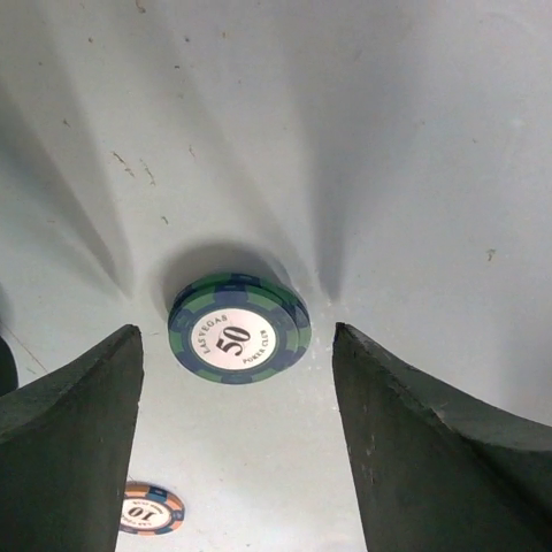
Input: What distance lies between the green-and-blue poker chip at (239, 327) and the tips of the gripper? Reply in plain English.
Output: From the fingertips, the distance to the green-and-blue poker chip at (239, 327) comes to 0.4 centimetres.
